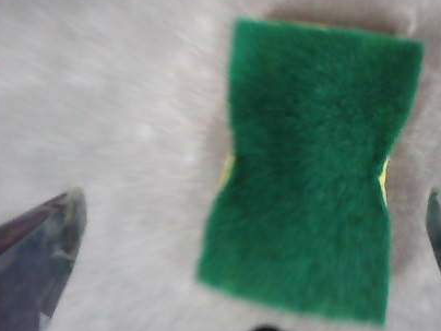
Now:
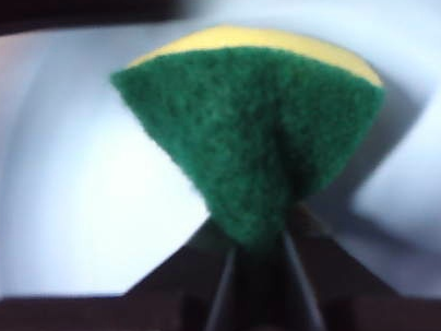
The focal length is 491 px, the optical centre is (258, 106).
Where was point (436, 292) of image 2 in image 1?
on the gripper
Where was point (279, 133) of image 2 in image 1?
moved
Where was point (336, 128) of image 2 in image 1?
moved
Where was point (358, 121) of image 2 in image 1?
moved
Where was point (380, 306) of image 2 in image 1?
on the gripper
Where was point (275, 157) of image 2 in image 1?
moved
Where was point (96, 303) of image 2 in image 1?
on the gripper
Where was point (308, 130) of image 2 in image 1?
moved
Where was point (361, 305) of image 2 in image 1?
on the gripper
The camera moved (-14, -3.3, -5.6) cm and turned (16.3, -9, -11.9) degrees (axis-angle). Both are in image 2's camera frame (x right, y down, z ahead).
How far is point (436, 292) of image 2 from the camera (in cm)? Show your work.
Same point in image 1: it moves with the camera, so can't triangulate
Depth: about 8.6 cm
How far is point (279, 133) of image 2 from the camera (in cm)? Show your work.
Same point in image 1: it moved, so can't triangulate
Depth: about 16.4 cm
